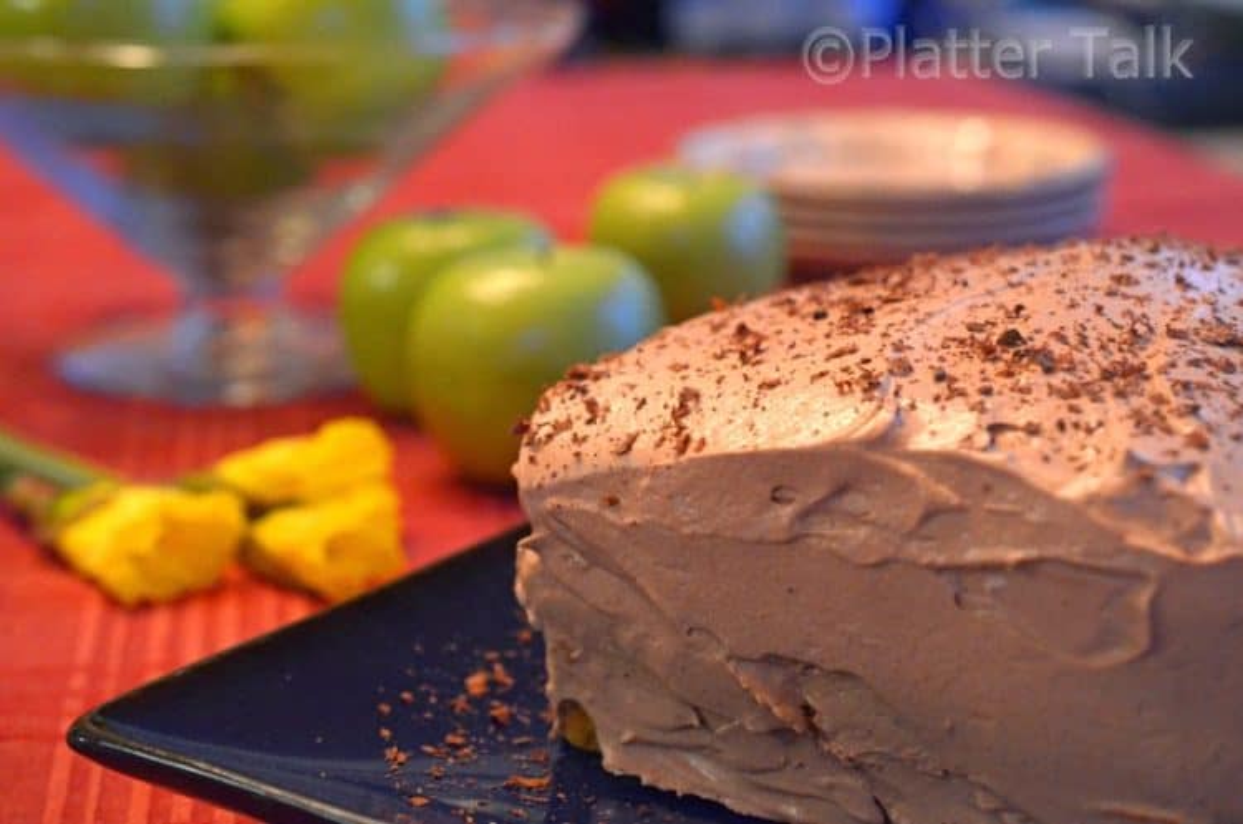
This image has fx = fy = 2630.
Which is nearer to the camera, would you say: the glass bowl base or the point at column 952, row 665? the point at column 952, row 665
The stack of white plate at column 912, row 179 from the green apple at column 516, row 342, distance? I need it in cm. 27.5cm
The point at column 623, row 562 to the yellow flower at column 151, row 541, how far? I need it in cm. 17.5cm
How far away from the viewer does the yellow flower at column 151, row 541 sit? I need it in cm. 74.4cm
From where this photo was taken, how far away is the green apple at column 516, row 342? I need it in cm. 79.8cm
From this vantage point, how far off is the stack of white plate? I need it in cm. 102.1cm
